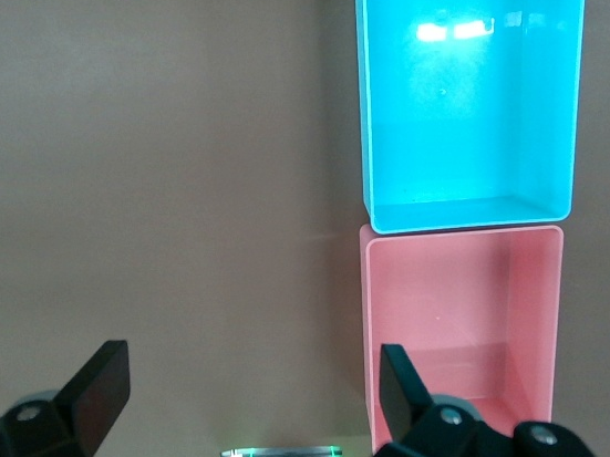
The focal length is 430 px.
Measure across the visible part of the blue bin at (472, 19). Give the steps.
Real size ≈ 24.6 cm
Opposite edges: (360, 85), (578, 77)
Size in pixels = sqrt((578 - 360)^2 + (85 - 77)^2) = 218 px
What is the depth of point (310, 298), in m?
0.64
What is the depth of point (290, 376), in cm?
66.2
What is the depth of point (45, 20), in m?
0.55
